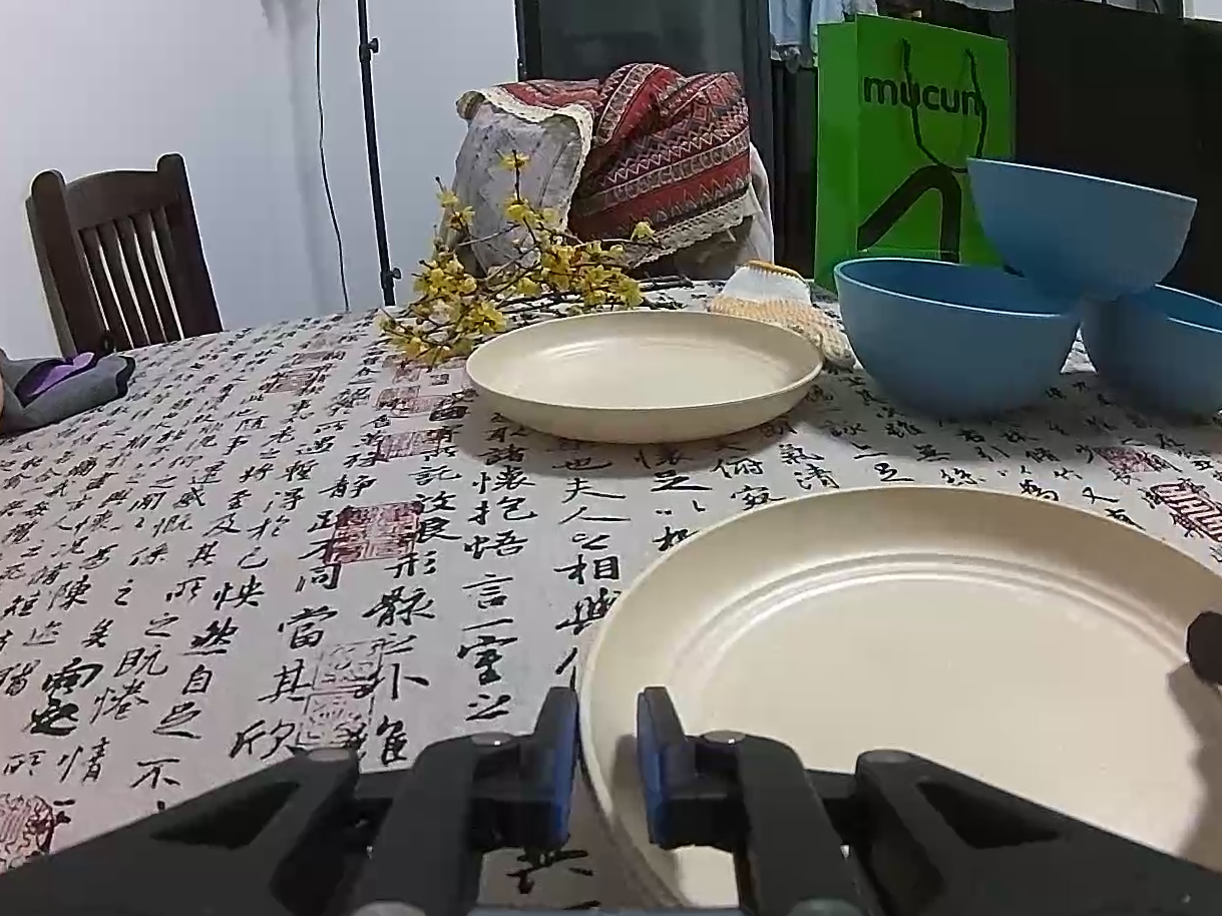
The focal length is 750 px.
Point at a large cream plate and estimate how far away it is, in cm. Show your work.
Pixel: (636, 374)
Edges: (468, 376), (815, 376)
Size in the image = 815 - 468 = 347 px
True size ≈ 19.3 cm
Depth = focal length * true size / size in the image = 750 * 19.3 / 347 = 41.7 cm
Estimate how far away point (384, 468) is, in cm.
35.8
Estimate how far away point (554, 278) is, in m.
0.559
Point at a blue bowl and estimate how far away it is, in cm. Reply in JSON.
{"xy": [947, 338], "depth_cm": 33.4}
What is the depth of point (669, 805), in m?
0.097
